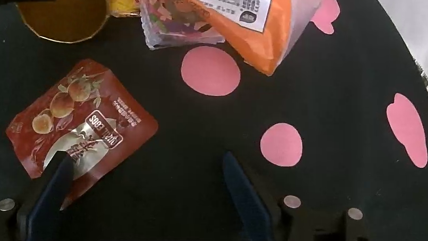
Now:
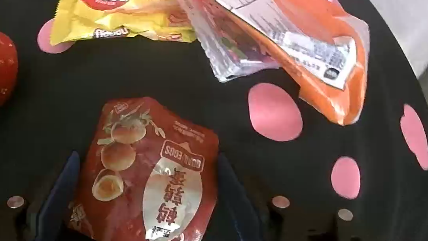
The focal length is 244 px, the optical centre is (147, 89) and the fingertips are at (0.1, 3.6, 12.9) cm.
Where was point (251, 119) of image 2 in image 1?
[182, 73]
